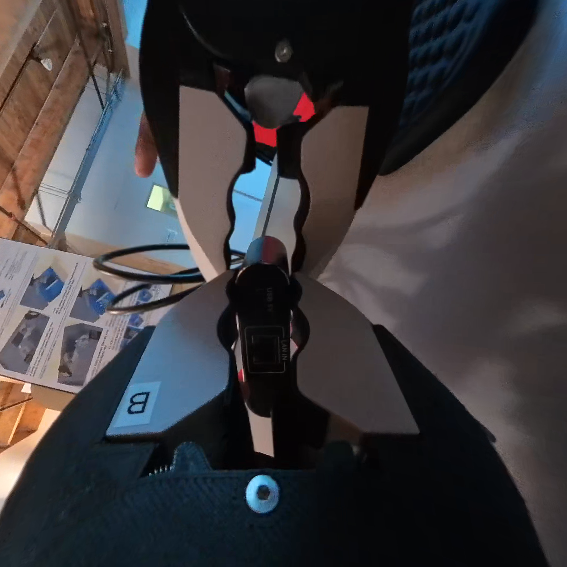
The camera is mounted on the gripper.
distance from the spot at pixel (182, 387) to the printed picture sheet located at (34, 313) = 73 centimetres
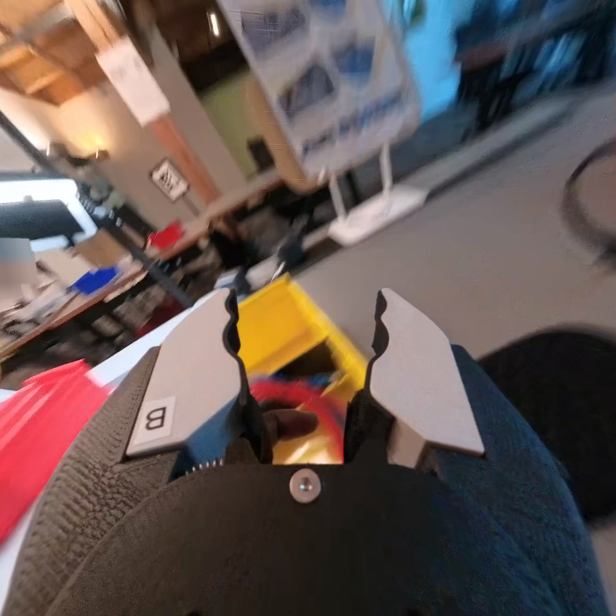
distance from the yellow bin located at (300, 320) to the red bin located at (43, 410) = 49 centimetres
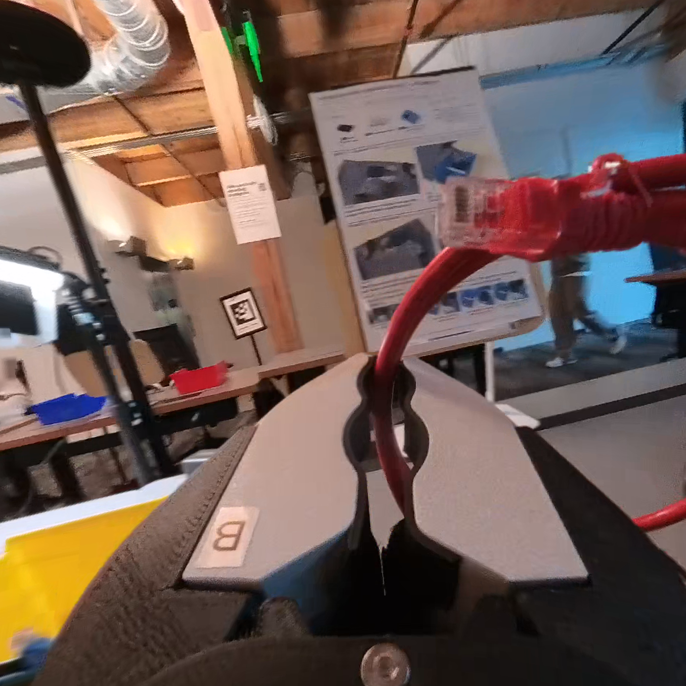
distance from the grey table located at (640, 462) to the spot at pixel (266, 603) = 52 centimetres
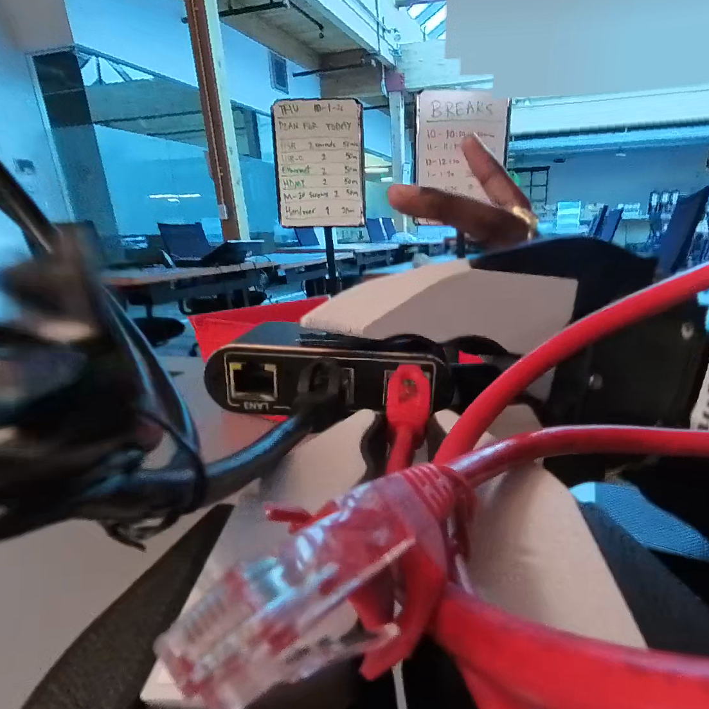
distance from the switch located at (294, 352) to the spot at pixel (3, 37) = 647 centimetres
